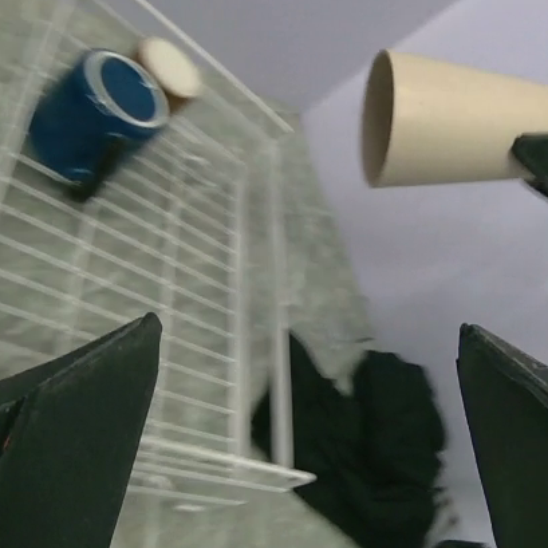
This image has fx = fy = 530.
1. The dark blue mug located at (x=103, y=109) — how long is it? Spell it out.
one hundred fifteen millimetres
